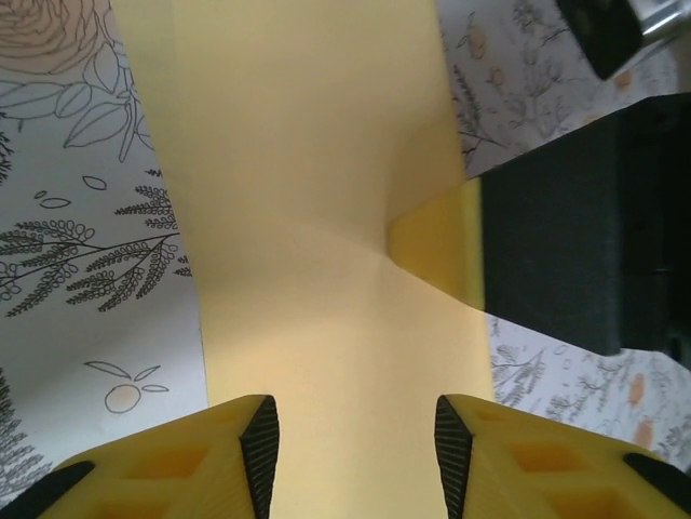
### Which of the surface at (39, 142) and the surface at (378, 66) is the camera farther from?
the surface at (378, 66)

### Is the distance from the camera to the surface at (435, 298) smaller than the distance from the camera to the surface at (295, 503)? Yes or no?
no

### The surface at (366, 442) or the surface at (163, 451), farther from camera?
the surface at (366, 442)

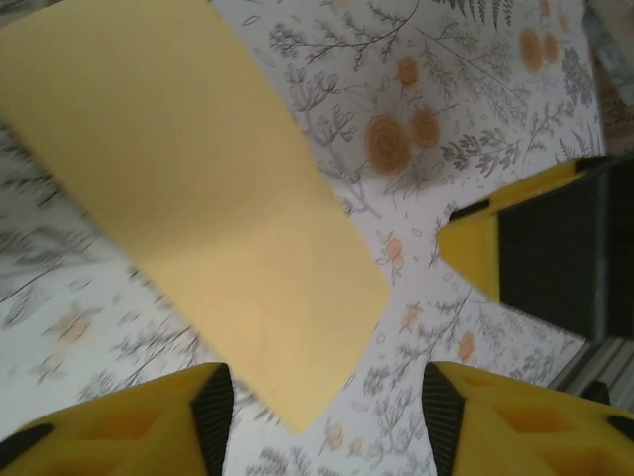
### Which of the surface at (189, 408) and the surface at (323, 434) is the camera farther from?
the surface at (323, 434)

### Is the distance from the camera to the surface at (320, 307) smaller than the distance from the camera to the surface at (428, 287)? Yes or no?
yes

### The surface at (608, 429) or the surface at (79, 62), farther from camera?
the surface at (79, 62)

